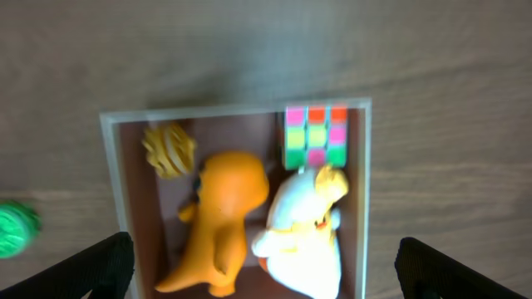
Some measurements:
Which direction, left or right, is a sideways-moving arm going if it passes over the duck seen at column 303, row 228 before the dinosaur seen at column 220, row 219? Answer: Left.
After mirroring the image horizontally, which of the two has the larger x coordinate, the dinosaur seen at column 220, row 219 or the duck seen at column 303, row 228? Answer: The dinosaur.
